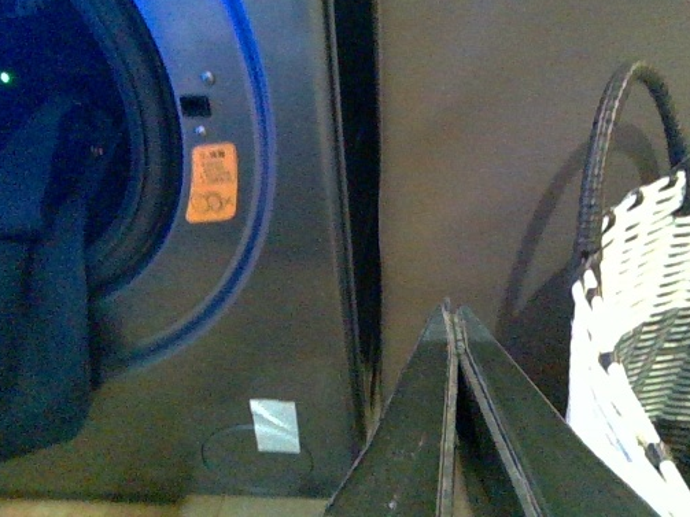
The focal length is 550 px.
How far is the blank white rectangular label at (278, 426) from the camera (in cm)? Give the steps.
Actual span ≈ 3.9 cm
Endpoints: (254, 426), (296, 426)
Span in the image = 296 − 254 = 42 px
Distance = focal length × actual span / span in the image = 550 × 3.9 / 42 = 51.1 cm
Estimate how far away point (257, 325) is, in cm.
43.3
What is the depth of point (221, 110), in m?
0.346
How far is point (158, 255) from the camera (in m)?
0.408
